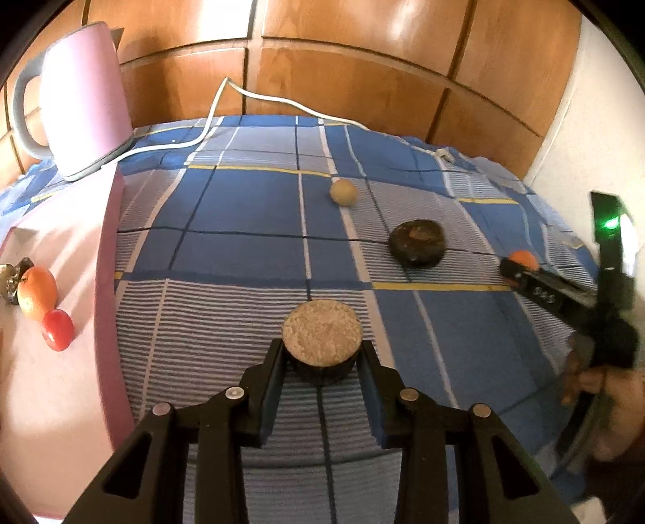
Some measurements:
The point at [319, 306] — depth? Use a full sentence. The point at [319, 306] sits 4.4 in from the camera.
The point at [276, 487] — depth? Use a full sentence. The point at [276, 487] sits 3.2 in from the camera.
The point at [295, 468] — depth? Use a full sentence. The point at [295, 468] sits 3.5 in from the camera.
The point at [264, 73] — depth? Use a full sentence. The point at [264, 73] sits 12.4 in from the camera.
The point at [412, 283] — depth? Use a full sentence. The point at [412, 283] sits 7.0 in from the camera.
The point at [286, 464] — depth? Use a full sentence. The point at [286, 464] sits 3.5 in from the camera.
